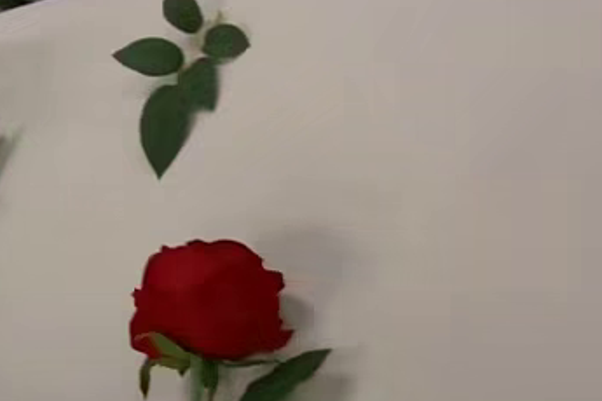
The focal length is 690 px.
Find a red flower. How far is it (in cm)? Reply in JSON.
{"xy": [218, 300], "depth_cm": 34.6}
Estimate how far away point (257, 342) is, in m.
0.367
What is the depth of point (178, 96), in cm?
52.7
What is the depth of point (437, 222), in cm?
35.1
